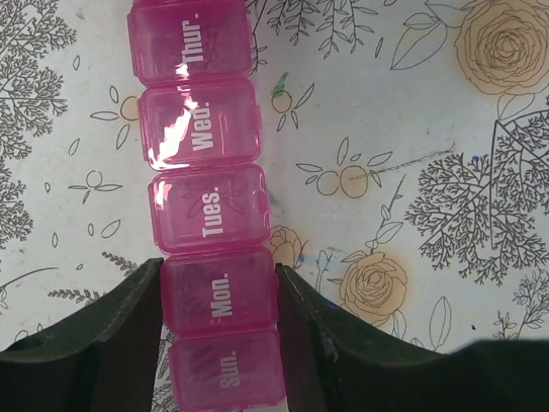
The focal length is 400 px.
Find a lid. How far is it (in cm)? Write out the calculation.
Pixel: (226, 373)
Edge pixels: (223, 336), (230, 409)
Size in pixels = sqrt((230 - 223)^2 + (409 - 336)^2) = 73 px
True size: about 2.7 cm
Distance = focal length * true size / size in pixels = 400 * 2.7 / 73 = 14.8 cm
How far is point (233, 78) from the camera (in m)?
0.135
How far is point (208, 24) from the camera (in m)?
0.131
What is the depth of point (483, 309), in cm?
15.6
